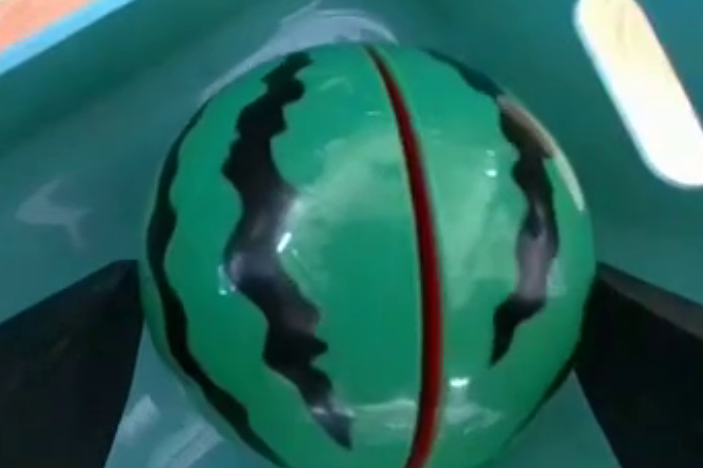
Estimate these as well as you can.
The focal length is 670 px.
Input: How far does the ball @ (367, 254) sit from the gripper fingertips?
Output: 1.3 inches
